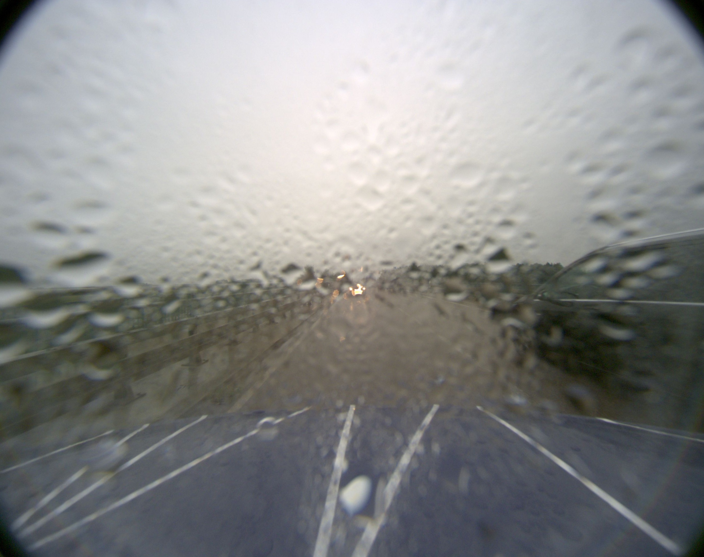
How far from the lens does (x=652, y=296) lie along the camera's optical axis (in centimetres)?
265

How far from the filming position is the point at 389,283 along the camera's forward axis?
1120 inches

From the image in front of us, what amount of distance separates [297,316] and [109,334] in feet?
20.0

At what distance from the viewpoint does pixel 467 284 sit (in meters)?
17.6

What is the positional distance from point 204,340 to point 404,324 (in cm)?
591

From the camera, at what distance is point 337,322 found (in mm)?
9623

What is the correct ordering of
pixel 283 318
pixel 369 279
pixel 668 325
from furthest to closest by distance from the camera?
pixel 369 279, pixel 283 318, pixel 668 325

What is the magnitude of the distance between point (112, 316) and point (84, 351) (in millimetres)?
865

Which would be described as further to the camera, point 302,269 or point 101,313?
point 302,269

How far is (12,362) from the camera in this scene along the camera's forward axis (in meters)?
3.89

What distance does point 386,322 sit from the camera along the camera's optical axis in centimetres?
887

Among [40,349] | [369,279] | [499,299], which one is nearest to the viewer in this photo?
[40,349]

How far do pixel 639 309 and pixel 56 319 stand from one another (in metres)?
8.65

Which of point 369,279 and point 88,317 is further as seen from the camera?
point 369,279

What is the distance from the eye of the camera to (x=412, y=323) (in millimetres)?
8504

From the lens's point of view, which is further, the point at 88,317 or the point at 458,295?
the point at 458,295

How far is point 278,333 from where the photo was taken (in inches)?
297

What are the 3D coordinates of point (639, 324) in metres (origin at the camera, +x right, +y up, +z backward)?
(2.94, -0.44, -2.54)

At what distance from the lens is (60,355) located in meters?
4.54

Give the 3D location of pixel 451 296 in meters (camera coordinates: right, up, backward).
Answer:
(7.09, -1.10, -17.94)

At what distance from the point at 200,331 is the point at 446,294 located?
18198 mm

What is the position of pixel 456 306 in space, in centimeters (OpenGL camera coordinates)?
(539, -129, -1286)

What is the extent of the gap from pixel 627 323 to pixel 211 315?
10.6m
